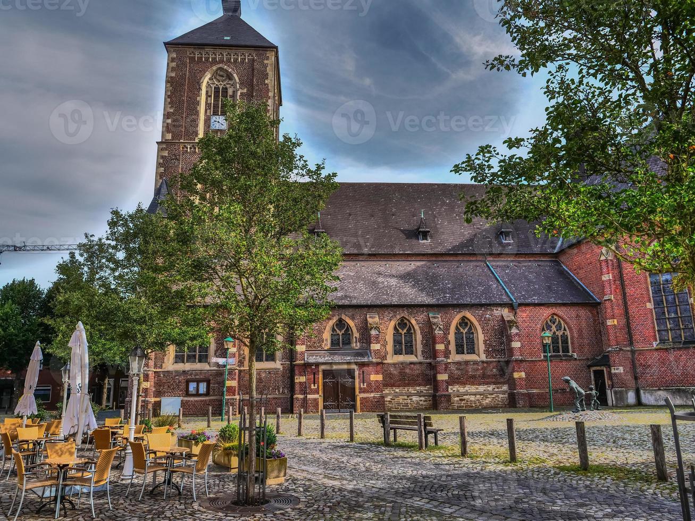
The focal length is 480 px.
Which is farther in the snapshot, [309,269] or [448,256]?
[448,256]

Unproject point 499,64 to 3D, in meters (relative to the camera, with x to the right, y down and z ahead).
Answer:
(3.14, -4.04, 9.94)

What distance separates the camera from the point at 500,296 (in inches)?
1088

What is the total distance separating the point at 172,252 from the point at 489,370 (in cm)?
1826

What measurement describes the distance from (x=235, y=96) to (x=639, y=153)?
29.4 m

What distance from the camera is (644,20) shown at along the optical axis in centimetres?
822

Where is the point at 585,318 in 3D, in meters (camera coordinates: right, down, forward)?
(13.44, 3.29, 27.17)

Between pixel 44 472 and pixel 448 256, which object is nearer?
pixel 44 472

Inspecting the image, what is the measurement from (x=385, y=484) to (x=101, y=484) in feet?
16.1

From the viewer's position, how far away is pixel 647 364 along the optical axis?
2444cm

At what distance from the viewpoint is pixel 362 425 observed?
1952 cm

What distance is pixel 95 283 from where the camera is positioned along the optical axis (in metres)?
23.8

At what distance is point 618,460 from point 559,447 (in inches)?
81.8

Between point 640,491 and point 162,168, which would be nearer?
point 640,491

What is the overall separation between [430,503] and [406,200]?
2835 centimetres

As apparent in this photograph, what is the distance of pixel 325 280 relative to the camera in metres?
15.1

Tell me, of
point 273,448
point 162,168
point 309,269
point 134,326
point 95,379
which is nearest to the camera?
point 273,448

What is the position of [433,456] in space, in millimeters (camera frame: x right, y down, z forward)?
(2169, 4965, 12203)

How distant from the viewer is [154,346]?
64.8ft

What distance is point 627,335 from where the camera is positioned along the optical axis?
25.4m

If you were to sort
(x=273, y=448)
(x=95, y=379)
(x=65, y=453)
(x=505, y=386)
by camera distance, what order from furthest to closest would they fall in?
(x=95, y=379), (x=505, y=386), (x=273, y=448), (x=65, y=453)

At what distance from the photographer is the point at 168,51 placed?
110 ft

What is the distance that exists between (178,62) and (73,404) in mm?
29843
